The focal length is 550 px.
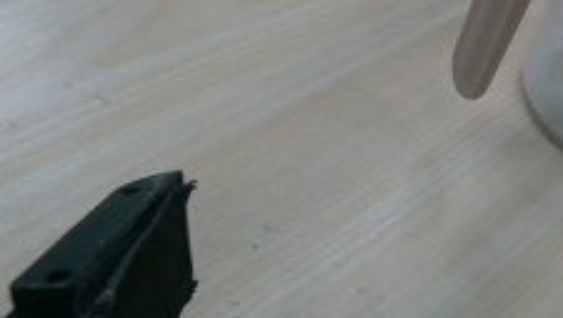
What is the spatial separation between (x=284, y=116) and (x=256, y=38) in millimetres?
39

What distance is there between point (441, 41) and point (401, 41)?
0.015 m

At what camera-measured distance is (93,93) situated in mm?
178

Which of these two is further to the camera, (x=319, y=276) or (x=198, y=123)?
(x=198, y=123)

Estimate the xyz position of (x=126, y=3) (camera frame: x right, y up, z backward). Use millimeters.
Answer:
(-56, 57, -207)

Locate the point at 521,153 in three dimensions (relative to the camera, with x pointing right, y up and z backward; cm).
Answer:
(7.4, 0.2, -16.0)

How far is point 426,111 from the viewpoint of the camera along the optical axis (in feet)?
0.563

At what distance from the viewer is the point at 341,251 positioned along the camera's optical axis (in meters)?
0.140

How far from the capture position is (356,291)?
0.437ft

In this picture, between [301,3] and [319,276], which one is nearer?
[319,276]

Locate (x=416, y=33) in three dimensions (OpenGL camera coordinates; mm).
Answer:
(50, 46, -197)

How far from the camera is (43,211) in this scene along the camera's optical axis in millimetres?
151

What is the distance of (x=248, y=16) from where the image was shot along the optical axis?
0.665 ft

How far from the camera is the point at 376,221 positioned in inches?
5.74

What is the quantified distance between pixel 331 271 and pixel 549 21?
0.337 feet

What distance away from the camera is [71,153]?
16.3cm

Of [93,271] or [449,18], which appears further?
[449,18]

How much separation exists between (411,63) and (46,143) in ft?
0.387

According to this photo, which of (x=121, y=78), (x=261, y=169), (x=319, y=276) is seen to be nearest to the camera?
(x=319, y=276)

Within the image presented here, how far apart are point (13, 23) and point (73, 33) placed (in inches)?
0.84

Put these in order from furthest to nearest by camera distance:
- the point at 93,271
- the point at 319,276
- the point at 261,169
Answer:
the point at 261,169, the point at 319,276, the point at 93,271

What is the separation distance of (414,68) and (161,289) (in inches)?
5.06

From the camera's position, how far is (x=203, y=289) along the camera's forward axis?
13.5cm
